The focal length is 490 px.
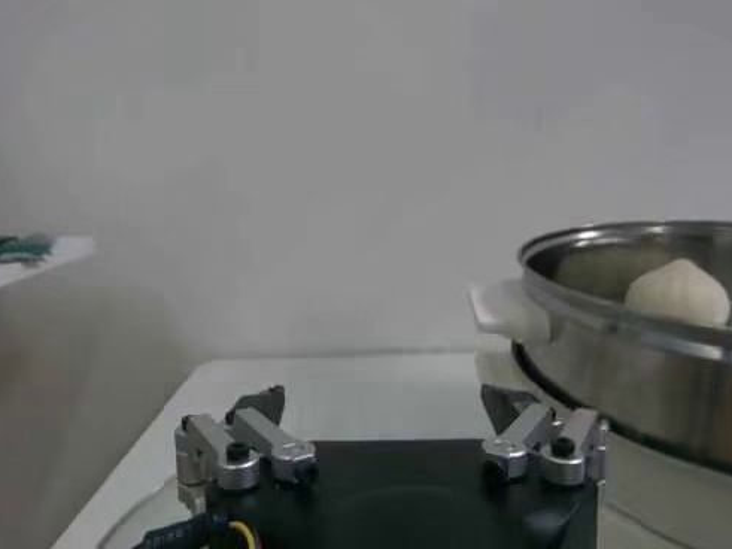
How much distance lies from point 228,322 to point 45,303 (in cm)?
28.3

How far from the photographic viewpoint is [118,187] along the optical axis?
2.245ft

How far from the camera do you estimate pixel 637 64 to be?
24.18 inches

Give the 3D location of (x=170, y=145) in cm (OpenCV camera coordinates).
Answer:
(-26.8, -17.6, 66.7)

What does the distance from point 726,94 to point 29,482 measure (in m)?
1.20

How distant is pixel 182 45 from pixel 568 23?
1.606 feet

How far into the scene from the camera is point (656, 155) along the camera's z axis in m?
0.64

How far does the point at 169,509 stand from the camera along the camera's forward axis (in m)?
0.43

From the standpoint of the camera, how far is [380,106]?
0.64m

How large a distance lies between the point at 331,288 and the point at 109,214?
0.34 metres

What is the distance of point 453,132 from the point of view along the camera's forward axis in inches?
25.45

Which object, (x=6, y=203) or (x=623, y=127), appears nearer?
(x=623, y=127)

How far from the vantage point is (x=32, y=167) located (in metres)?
0.68

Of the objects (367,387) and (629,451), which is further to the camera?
(367,387)

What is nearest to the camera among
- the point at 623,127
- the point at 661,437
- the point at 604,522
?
the point at 661,437

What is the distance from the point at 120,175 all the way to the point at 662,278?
66.6 centimetres

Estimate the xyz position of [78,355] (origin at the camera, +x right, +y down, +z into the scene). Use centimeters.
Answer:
(-45.0, 12.7, 75.2)

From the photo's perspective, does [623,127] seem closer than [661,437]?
No

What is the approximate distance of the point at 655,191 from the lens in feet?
2.15

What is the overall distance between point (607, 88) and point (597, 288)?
1.044 feet

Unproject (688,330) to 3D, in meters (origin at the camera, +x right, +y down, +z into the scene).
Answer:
(0.151, 0.026, 0.229)

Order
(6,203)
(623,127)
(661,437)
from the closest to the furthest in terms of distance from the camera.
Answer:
1. (661,437)
2. (623,127)
3. (6,203)

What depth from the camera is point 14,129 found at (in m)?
0.67
